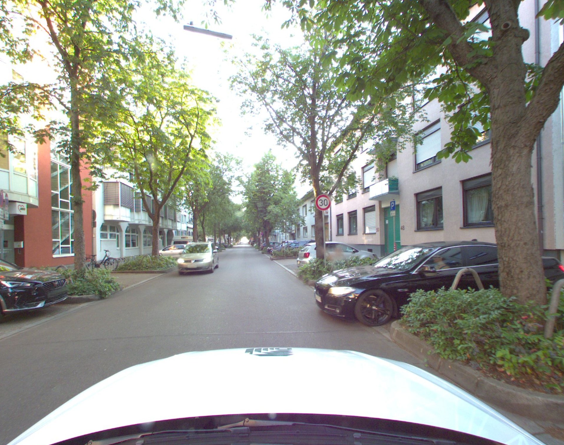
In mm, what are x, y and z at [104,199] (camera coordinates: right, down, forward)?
(-13787, -1707, 21547)

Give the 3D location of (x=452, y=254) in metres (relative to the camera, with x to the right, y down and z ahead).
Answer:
(3.43, 0.67, 6.01)

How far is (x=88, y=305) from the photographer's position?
7.30m

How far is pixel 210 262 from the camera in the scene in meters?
14.4

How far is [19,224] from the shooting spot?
44.8ft

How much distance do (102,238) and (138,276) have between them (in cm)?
1206

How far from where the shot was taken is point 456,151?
18.6 feet

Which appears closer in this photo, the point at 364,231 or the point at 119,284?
the point at 119,284

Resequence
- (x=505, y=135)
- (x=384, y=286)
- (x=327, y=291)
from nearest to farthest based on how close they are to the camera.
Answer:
(x=505, y=135), (x=384, y=286), (x=327, y=291)

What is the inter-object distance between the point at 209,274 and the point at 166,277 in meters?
1.98

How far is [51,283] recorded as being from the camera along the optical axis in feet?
20.6

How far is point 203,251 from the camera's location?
1724 centimetres

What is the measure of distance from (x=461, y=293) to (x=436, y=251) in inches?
74.5

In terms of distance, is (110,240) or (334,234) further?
(334,234)

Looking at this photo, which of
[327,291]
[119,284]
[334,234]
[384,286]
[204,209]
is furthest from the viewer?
[204,209]

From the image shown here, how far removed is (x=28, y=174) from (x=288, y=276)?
41.3 feet

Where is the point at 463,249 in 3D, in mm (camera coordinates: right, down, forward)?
(3425, 538, 5673)

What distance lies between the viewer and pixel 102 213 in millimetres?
21244

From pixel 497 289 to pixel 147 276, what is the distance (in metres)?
13.6

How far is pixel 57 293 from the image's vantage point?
637cm

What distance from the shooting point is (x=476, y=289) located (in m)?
3.93

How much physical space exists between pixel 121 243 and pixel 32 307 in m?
21.0

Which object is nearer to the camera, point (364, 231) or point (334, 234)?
point (364, 231)
